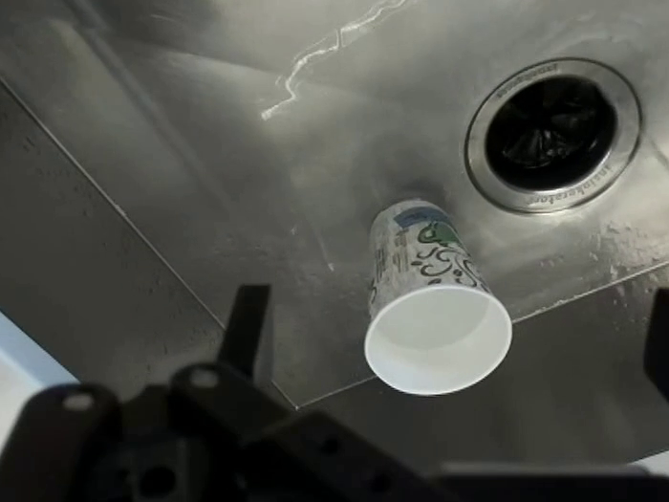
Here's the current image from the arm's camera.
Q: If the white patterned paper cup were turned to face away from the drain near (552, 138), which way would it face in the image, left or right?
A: left
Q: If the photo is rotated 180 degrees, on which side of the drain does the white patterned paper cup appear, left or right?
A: right
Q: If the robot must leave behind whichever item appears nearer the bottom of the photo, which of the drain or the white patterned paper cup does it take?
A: the drain
